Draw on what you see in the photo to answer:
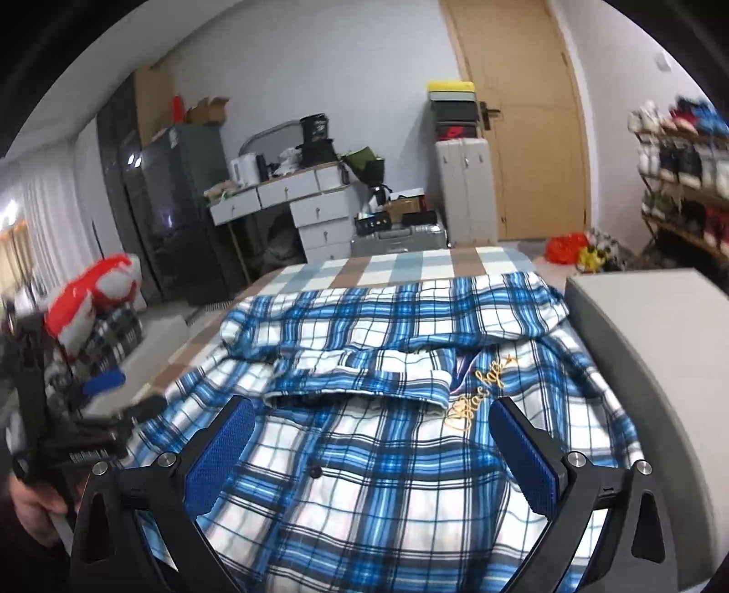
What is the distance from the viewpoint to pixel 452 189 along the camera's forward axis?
4.226 feet

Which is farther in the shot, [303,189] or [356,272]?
[303,189]

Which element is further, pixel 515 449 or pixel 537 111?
pixel 537 111

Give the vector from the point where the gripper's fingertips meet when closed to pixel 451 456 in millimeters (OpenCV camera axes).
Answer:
(62, 75, 73)

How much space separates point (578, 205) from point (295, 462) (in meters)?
2.236

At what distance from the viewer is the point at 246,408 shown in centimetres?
9.7

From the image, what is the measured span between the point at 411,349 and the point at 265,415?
17.5 cm

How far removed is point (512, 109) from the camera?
1300 millimetres

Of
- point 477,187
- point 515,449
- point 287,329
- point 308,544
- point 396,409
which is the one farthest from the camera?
point 477,187

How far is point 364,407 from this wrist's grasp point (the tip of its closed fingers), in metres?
0.154

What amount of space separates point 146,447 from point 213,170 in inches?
78.19

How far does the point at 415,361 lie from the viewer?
0.943 feet

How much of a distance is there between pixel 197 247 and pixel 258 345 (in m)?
1.685

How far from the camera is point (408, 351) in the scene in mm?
297

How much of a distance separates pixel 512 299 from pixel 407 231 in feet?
3.222

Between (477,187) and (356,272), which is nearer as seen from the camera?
(356,272)

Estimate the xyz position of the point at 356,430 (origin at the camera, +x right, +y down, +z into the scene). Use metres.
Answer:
(-0.016, 0.103, 0.244)

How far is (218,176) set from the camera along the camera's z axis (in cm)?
162.1

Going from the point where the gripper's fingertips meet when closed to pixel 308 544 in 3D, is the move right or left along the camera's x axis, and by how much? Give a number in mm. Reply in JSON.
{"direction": "left", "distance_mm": 48}

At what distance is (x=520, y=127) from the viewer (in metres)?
1.358

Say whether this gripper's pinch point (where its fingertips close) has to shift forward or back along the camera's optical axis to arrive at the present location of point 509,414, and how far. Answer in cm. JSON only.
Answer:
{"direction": "back", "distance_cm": 3.8}

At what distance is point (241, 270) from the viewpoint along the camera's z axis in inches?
74.65

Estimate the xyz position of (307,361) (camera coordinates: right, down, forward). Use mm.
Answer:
(-72, 48, 303)

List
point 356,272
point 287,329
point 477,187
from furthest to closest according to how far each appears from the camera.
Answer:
point 477,187 → point 356,272 → point 287,329

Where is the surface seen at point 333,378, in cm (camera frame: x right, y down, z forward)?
(-3.9, 5.8, 26.6)

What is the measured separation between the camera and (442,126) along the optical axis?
1224 mm

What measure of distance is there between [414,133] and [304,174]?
30.06 inches
